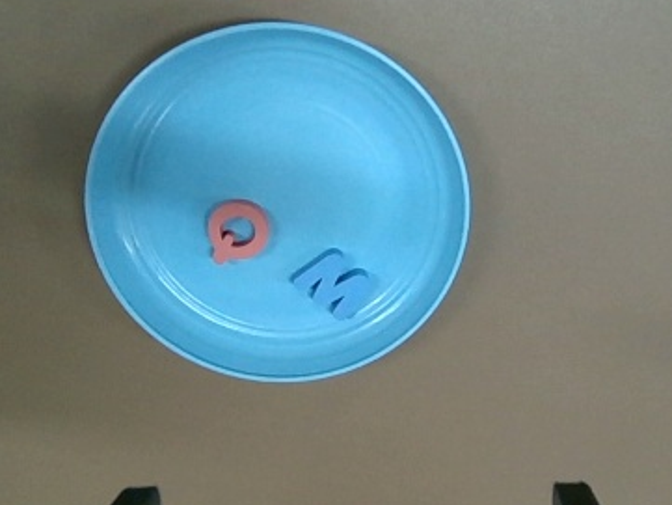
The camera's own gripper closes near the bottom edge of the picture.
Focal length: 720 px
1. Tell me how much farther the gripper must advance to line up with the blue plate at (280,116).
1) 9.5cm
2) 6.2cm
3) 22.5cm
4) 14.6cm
3
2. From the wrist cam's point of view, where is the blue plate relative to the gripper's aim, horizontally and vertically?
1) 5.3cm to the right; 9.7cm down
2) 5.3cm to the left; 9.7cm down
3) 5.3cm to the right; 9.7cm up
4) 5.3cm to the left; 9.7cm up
4
